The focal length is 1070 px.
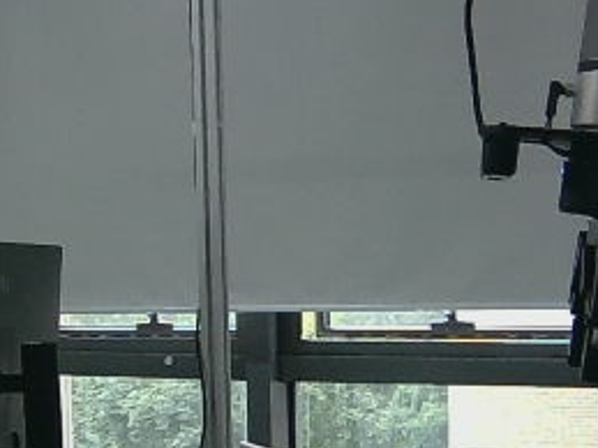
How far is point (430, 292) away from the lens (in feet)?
6.365

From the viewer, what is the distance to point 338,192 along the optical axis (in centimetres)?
197.6

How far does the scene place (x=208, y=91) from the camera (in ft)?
5.744

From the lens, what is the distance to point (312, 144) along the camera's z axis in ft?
6.515

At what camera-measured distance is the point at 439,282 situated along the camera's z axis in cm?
193.6

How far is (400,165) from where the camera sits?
1952 millimetres

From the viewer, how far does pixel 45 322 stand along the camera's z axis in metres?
1.223
